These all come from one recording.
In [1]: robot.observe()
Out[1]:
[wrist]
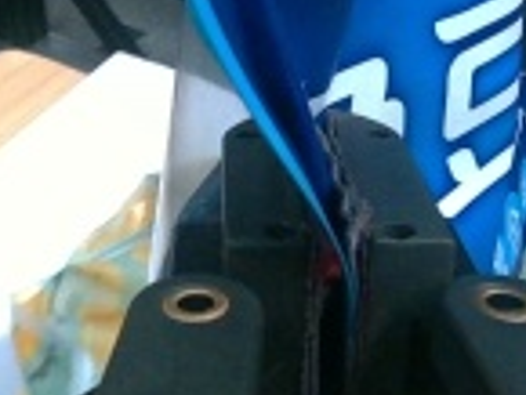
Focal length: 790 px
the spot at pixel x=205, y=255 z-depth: 9.2cm
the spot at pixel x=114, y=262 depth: 36.4cm
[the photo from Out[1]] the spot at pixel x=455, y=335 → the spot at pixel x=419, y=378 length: 1.2cm
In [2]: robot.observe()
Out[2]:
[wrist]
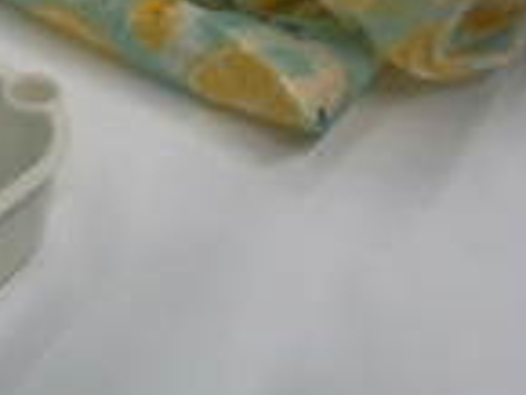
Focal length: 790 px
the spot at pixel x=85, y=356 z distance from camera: 20.2cm
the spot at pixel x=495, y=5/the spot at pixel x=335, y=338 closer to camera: the spot at pixel x=335, y=338
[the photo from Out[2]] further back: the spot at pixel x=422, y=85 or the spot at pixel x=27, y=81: the spot at pixel x=422, y=85
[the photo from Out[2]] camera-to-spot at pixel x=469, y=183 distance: 29.0cm
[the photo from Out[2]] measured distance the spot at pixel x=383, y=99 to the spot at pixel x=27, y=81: 15.1cm
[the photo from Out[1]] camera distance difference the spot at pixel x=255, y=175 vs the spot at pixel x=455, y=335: 2.5cm
